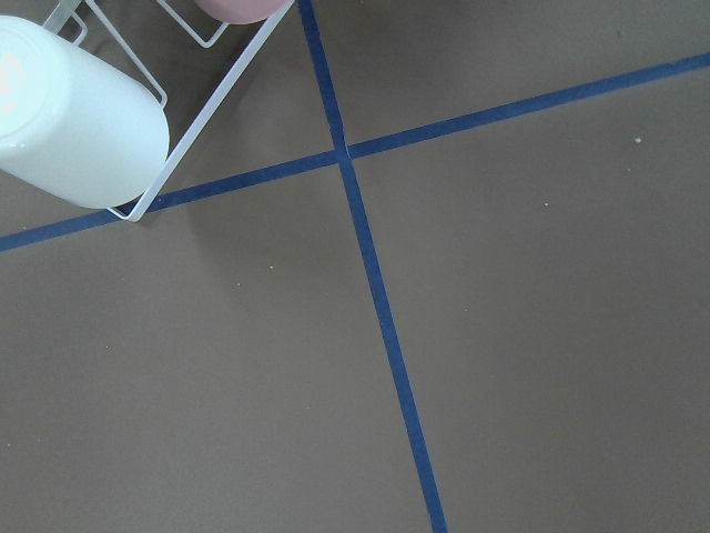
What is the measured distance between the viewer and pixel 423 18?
0.359 metres

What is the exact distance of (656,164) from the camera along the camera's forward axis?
1.151ft

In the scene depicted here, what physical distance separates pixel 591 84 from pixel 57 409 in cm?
43.3

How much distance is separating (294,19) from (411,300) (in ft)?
0.697

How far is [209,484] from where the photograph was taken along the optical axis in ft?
1.161

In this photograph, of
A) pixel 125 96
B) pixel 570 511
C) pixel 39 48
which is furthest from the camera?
pixel 570 511

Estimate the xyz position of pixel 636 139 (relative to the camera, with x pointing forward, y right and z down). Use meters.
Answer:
(0.352, 0.192, -0.089)

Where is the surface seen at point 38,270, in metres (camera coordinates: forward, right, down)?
(0.362, -0.223, 0.001)

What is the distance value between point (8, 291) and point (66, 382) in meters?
0.076

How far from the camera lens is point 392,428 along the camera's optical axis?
0.351 metres

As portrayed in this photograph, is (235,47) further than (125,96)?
Yes

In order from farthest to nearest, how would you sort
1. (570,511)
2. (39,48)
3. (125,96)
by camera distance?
(570,511) > (125,96) > (39,48)

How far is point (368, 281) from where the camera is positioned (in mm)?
355

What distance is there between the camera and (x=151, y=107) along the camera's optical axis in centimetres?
26.4

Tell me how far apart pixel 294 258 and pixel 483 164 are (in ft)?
0.475

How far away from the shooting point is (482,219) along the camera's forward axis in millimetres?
354

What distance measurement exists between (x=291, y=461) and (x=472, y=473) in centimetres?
12.3

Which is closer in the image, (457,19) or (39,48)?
(39,48)

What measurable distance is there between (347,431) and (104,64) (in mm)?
260

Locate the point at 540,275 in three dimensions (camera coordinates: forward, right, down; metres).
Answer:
(0.351, 0.126, 0.004)

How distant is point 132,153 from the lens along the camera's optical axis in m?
0.250

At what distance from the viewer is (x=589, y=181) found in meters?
0.352

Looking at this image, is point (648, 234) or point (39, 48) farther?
point (648, 234)
